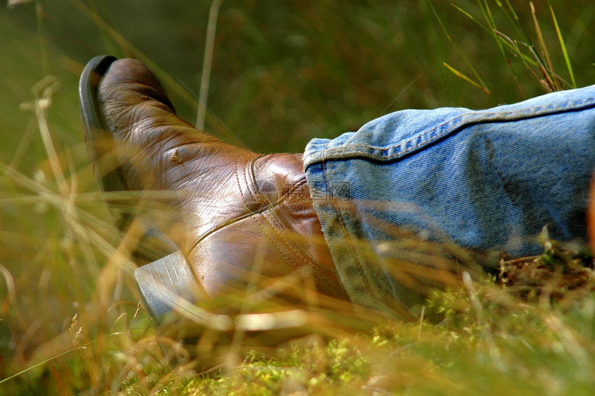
Input: narrower than 30 cm, the brown leather boot near column 209, row 191?
Output: yes
Input: Let me know the depth of the brown leather boot near column 209, row 191.
Output: approx. 69.9 cm
Input: Tell me the actual length of the brown leather boot near column 209, row 191.
Output: approx. 34.0 cm
